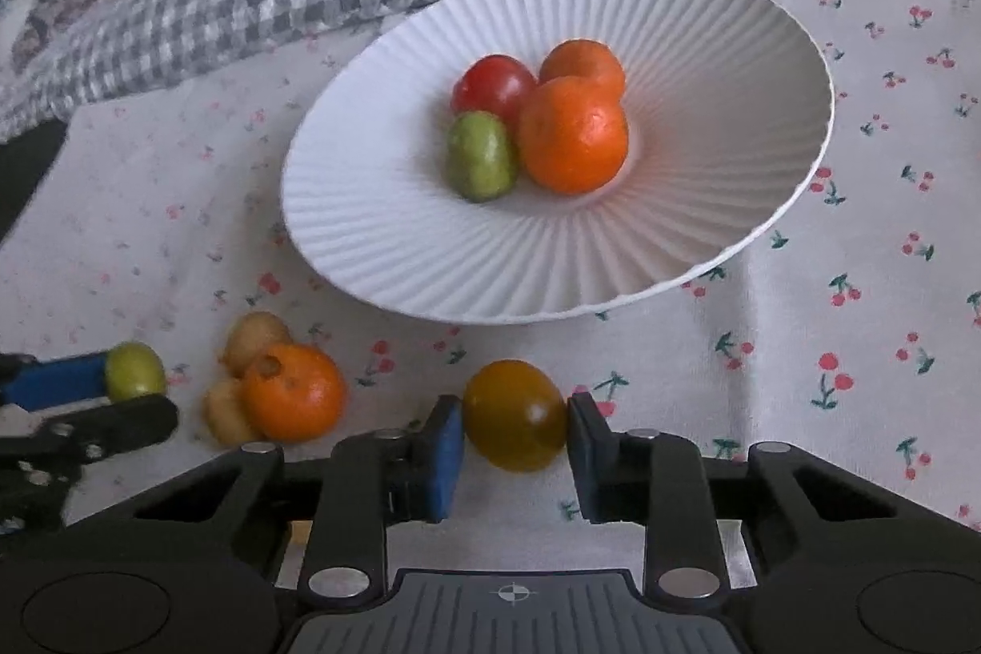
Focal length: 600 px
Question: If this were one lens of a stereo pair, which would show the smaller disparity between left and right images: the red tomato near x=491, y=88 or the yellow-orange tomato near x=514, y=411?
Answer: The red tomato.

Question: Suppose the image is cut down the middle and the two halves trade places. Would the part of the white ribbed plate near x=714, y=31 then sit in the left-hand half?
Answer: Yes.

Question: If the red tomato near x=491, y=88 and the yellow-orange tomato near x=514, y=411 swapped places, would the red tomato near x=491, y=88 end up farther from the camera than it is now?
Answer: No.

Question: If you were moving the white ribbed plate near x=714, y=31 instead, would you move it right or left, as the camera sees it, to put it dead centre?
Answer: Left.

